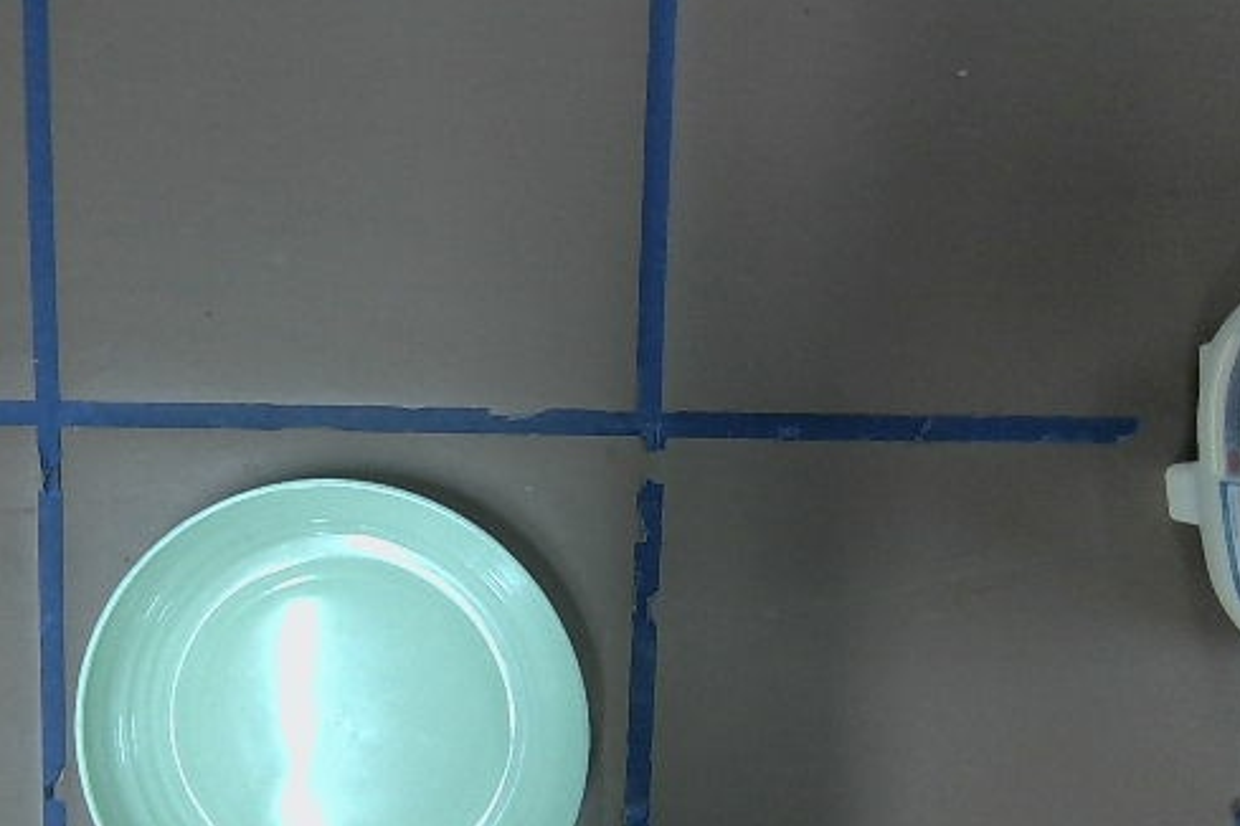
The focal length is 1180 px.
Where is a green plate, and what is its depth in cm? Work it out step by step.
Position in the image: (335, 728)
Opposite edges: (77, 732), (589, 732)
Span in pixels = 589 - 77 = 512 px
Real span ≈ 20.9 cm
Distance from the camera = focal length * real span / span in pixels = 1180 * 20.9 / 512 = 48.2 cm
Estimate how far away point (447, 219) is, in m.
0.46
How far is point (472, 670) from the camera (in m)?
0.48
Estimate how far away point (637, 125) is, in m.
0.45
